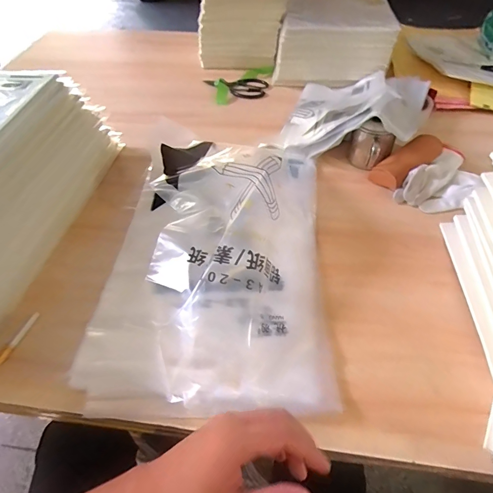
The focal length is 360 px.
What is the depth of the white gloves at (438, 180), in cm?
67.5
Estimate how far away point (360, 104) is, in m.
0.73
